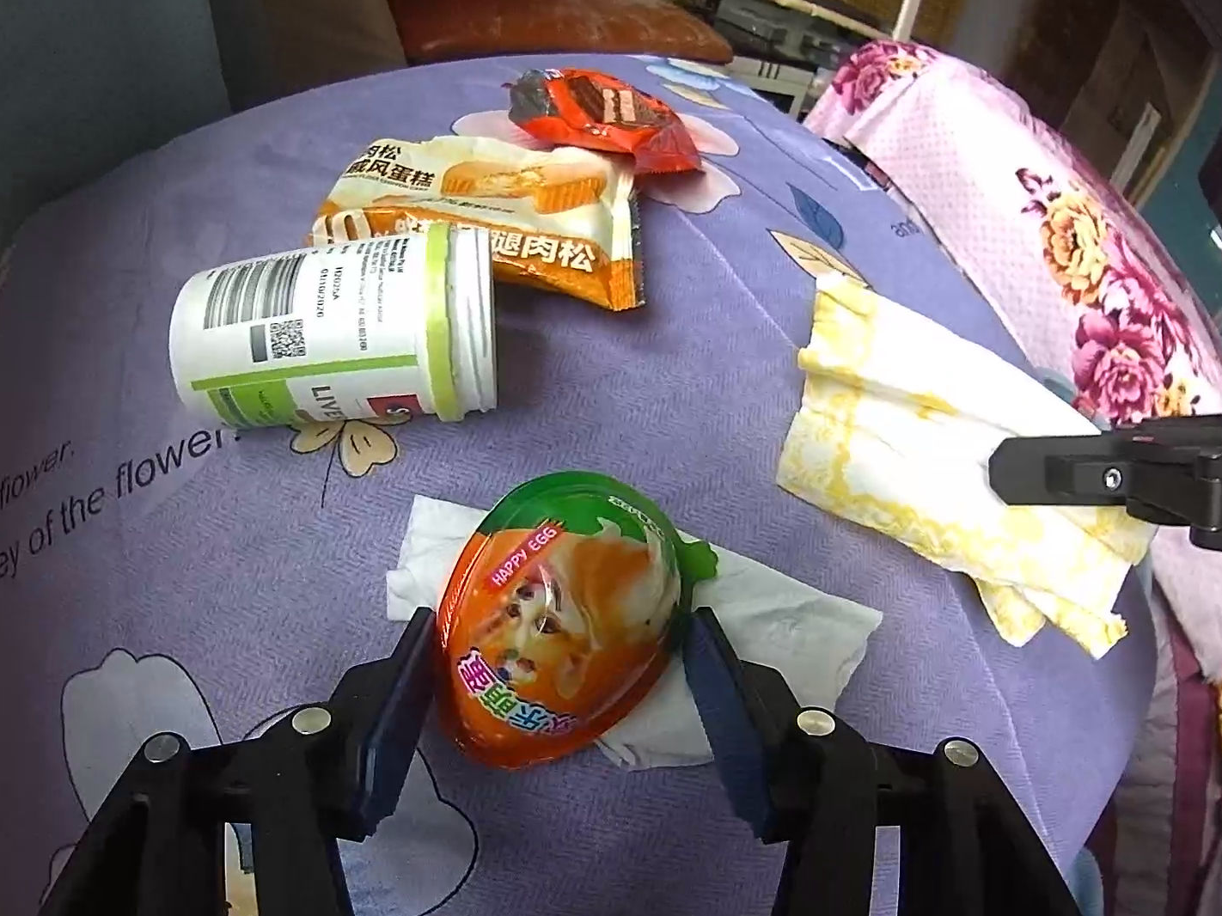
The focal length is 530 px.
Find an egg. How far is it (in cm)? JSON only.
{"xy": [565, 619], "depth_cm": 9.4}
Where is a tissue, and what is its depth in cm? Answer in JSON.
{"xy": [781, 644], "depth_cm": 12.2}
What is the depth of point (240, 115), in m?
0.248
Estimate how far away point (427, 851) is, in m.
0.101
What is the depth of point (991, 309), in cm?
22.8
